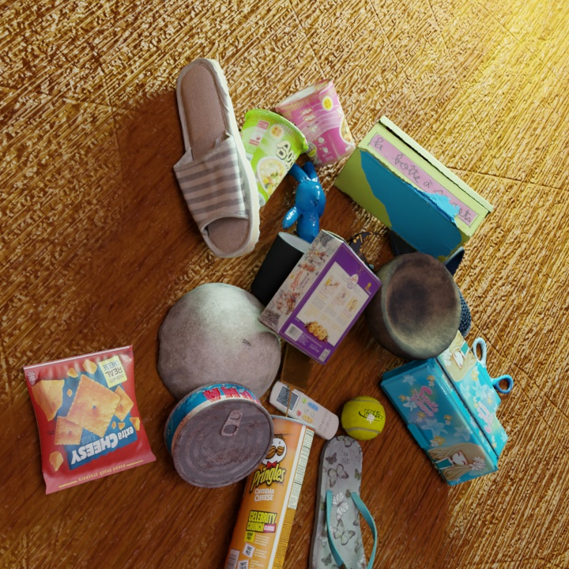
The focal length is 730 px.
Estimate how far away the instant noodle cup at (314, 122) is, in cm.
108.7
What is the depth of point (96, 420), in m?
0.828
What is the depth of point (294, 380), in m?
1.022
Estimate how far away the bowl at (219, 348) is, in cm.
95.2
